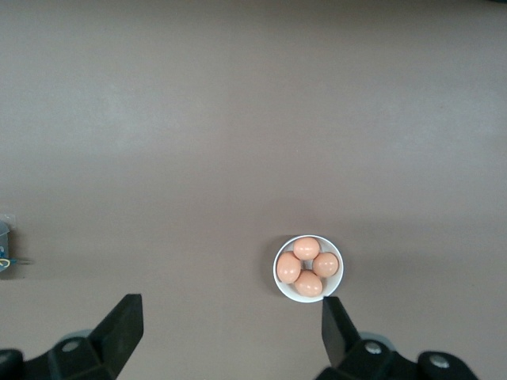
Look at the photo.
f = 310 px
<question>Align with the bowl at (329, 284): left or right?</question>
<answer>Right</answer>
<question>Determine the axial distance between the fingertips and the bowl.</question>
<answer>About 34.9 cm</answer>
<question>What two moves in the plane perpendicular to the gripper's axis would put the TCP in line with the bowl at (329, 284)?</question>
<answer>Right: 14.3 cm; down: 14.3 cm</answer>
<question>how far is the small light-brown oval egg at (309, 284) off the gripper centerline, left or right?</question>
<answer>Right: 10.4 cm</answer>
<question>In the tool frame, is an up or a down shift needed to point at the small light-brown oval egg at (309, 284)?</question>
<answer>Down</answer>
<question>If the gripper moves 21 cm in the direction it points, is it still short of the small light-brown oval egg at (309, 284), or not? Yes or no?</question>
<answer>Yes</answer>
